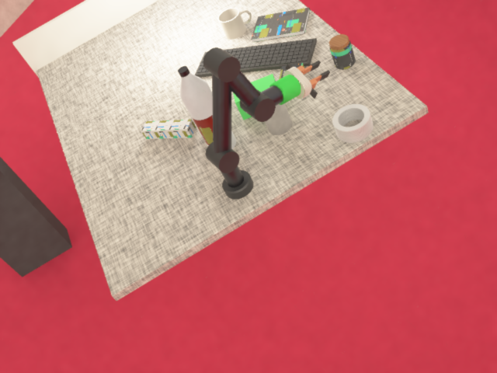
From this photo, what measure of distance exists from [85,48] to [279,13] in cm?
89.5

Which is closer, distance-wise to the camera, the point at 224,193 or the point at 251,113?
the point at 251,113

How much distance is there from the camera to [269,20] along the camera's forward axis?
7.550ft

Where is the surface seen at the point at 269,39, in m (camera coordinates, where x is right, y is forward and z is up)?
(0.074, 2.249, 0.528)

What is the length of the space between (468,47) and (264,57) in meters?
1.144

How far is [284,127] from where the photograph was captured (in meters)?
1.890

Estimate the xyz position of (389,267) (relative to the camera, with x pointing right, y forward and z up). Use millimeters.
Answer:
(498, 2216, -287)

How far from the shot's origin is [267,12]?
237.1 centimetres

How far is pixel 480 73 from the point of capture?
8.769 ft

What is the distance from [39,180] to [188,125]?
5.035 feet

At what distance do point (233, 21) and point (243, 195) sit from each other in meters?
0.800

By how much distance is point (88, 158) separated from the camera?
216.5 cm

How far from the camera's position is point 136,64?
8.050 feet

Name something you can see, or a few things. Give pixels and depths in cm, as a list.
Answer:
- bottle [199, 103]: 178.8 cm
- jar [342, 52]: 194.2 cm

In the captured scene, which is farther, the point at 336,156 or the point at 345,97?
the point at 345,97

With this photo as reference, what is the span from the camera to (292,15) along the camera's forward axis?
7.460 ft

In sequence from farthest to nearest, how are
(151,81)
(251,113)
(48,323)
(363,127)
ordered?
(48,323), (151,81), (363,127), (251,113)

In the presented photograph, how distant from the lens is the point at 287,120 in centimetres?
188.6
